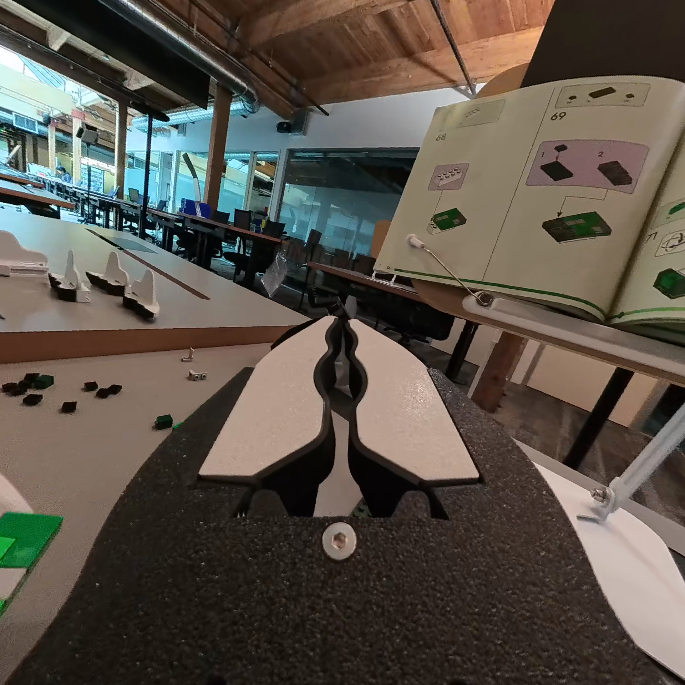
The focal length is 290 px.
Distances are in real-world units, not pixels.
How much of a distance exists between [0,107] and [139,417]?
776.5cm

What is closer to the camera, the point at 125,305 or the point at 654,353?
the point at 654,353

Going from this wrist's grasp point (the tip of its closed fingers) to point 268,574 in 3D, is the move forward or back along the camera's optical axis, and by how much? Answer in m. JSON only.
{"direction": "back", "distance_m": 0.098}

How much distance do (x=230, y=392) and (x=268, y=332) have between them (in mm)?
412

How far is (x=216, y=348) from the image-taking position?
16.35 inches

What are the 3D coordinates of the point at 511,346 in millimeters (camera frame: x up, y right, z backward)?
(-32, 1225, -2088)

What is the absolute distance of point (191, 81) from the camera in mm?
4089

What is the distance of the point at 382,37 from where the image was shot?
11.500 feet

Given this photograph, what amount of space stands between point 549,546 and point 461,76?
187.36 inches

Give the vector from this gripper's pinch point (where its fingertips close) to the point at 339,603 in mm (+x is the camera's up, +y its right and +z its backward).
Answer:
(-48, -1, 101)

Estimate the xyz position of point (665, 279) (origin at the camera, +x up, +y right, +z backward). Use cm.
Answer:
(3.8, 19.4, -17.2)

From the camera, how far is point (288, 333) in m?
0.39

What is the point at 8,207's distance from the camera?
217.3 centimetres

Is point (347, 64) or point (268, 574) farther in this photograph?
point (347, 64)

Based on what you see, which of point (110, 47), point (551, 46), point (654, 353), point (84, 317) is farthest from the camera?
point (110, 47)

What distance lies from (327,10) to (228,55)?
5.958 ft

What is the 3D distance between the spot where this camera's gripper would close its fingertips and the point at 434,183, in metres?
0.21

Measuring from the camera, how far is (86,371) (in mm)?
284

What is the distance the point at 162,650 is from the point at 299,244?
5038mm

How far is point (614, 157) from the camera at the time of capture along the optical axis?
20.4 cm

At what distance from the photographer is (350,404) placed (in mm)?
361

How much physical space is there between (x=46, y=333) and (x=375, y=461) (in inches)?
14.30

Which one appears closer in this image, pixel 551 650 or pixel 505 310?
pixel 551 650

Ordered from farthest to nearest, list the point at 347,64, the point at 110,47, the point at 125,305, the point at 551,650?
the point at 347,64
the point at 110,47
the point at 125,305
the point at 551,650

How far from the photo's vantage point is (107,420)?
0.756 ft

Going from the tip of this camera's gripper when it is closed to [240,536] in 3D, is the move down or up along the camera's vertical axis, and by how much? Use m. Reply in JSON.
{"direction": "down", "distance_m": 0.043}

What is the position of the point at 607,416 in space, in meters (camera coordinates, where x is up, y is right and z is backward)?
(-0.280, 0.997, -1.083)
